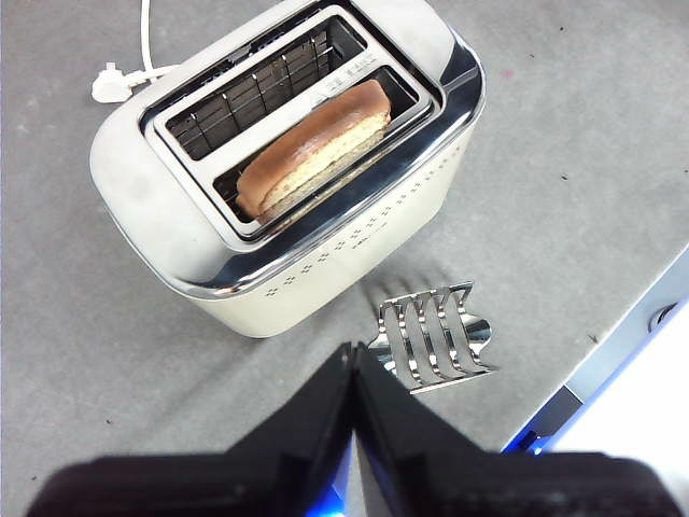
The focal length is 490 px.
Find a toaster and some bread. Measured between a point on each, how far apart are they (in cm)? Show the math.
Toaster: pixel (170, 153), depth ~ 30.0 cm
Bread: pixel (346, 126), depth ~ 26.6 cm
Gap across the image ~ 10.8 cm
Depth gap = 30.0 - 26.6 = 3.4 cm
Total distance = sqrt(gap across the image**2 + depth gap**2) = sqrt(10.8**2 + 3.4**2) = 11.3 cm
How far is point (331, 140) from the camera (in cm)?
26.4
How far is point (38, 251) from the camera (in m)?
0.47
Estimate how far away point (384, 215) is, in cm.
33.4
